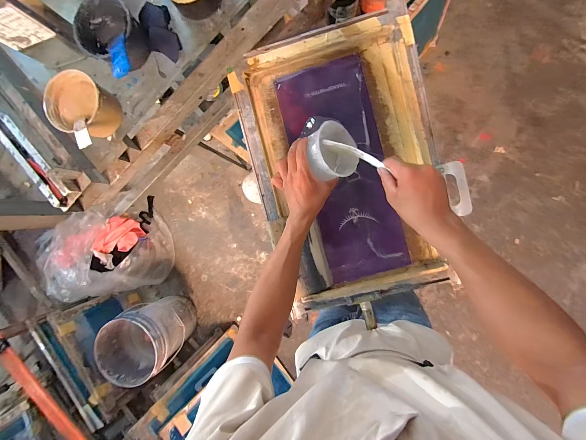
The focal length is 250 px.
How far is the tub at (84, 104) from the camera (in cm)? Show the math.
Edges: (43, 106), (121, 106)
True span ≈ 16.2 cm
Apparent span = 121 − 43 = 78 px
Distance from the camera = focal length × true span / apparent span = 250 × 16.2 / 78 = 51.9 cm
